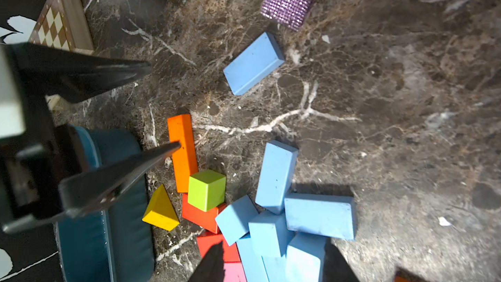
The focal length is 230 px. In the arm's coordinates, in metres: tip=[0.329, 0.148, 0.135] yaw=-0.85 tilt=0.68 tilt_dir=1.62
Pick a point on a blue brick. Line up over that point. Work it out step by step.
Blue brick: at (316, 214)
Where the gripper would land: (349, 175)
Error right in the image ≈ -0.023 m
Error up in the image ≈ -0.032 m
Image right, in the arm's axes = (cos(yaw), sin(yaw)) = (cos(-0.85), sin(-0.85)) = (0.660, -0.751)
Image up, in the arm's axes = (-sin(yaw), cos(yaw)) = (0.751, 0.660)
Move = error right * image right + error up * image up = -0.023 * (0.660, -0.751) + (-0.032) * (0.751, 0.660) = (-0.039, -0.004) m
Target = tip + move = (0.329, 0.148) + (-0.039, -0.004) = (0.290, 0.144) m
Length of the move = sqrt((-0.039)^2 + (-0.004)^2) = 0.039 m
Lined up before moving (within 0.02 m)? 0.039 >= 0.02, so no
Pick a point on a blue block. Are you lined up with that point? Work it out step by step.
Blue block: at (261, 58)
Where the gripper would land: (349, 175)
Error right in the image ≈ -0.078 m
Error up in the image ≈ 0.096 m
Image right, in the arm's axes = (cos(yaw), sin(yaw)) = (cos(-0.85), sin(-0.85)) = (0.660, -0.751)
Image up, in the arm's axes = (-sin(yaw), cos(yaw)) = (0.751, 0.660)
Move = error right * image right + error up * image up = -0.078 * (0.660, -0.751) + 0.096 * (0.751, 0.660) = (0.021, 0.122) m
Target = tip + move = (0.329, 0.148) + (0.021, 0.122) = (0.350, 0.270) m
Length of the move = sqrt(0.021^2 + 0.122^2) = 0.124 m
Lined up (within 0.02 m)? 0.124 >= 0.02, so no
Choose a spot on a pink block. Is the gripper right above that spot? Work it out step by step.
Pink block: at (235, 277)
Where the gripper would land: (349, 175)
Error right in the image ≈ -0.113 m
Error up in the image ≈ -0.121 m
Image right, in the arm's axes = (cos(yaw), sin(yaw)) = (cos(-0.85), sin(-0.85)) = (0.660, -0.751)
Image up, in the arm's axes = (-sin(yaw), cos(yaw)) = (0.751, 0.660)
Move = error right * image right + error up * image up = -0.113 * (0.660, -0.751) + (-0.121) * (0.751, 0.660) = (-0.165, 0.005) m
Target = tip + move = (0.329, 0.148) + (-0.165, 0.005) = (0.164, 0.153) m
Length of the move = sqrt((-0.165)^2 + 0.005^2) = 0.165 m
Lined up (within 0.02 m)? 0.165 >= 0.02, so no
